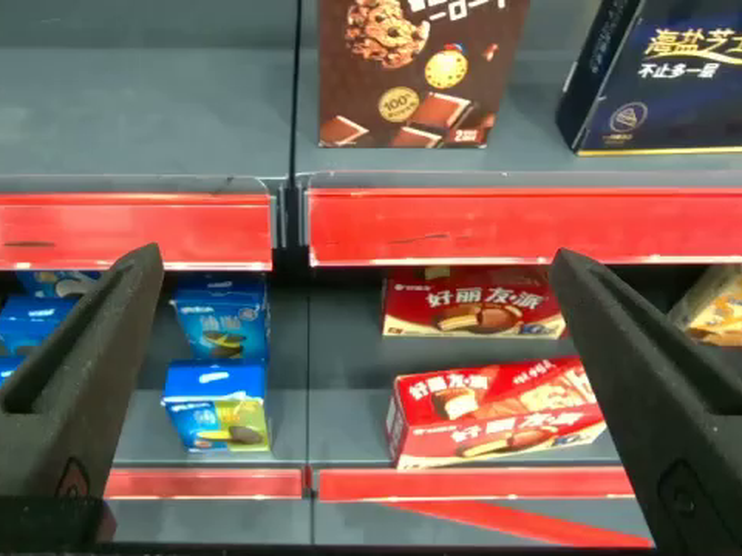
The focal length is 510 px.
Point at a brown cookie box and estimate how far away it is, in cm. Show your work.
Position in the image: (411, 70)
Edge pixels: (320, 74), (507, 74)
Apparent span = 507 - 320 = 187 px
True span ≈ 8.9 cm
Distance = focal length × true span / apparent span = 510 × 8.9 / 187 = 24.3 cm
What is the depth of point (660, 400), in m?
0.082
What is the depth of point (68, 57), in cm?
33.5
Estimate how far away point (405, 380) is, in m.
0.519
